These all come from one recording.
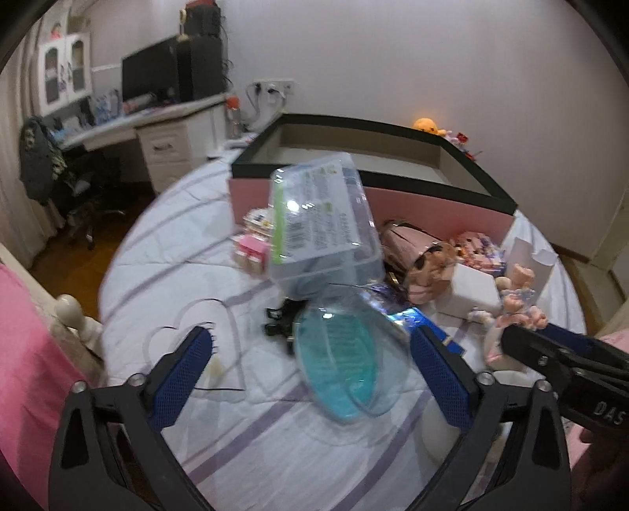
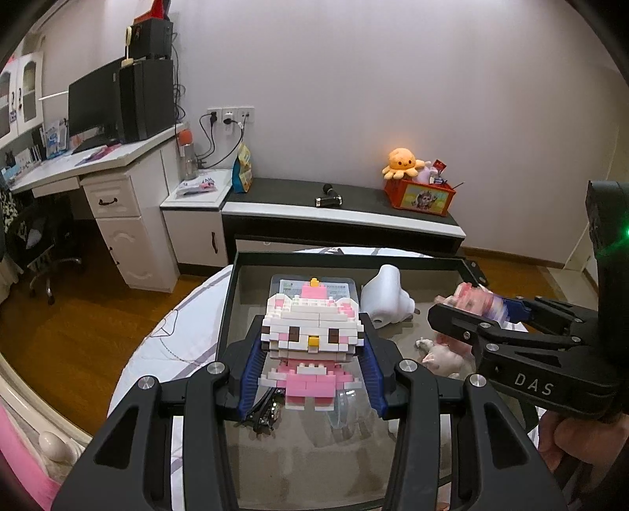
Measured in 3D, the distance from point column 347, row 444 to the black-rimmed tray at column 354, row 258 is 18.8 cm.
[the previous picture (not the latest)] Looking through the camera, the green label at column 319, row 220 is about 13.1 cm away.
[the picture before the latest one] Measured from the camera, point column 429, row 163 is 37.1 cm away.
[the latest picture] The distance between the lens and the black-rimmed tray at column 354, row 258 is 26.1 cm.
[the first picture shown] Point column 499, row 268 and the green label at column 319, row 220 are 17.0 cm apart.
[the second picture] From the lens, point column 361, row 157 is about 118.9 cm away.
